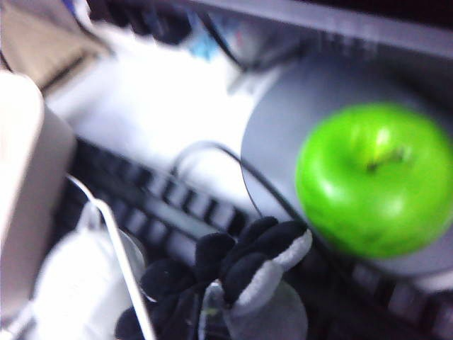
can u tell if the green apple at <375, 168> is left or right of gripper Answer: right
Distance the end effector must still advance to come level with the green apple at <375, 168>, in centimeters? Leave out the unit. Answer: 6.6
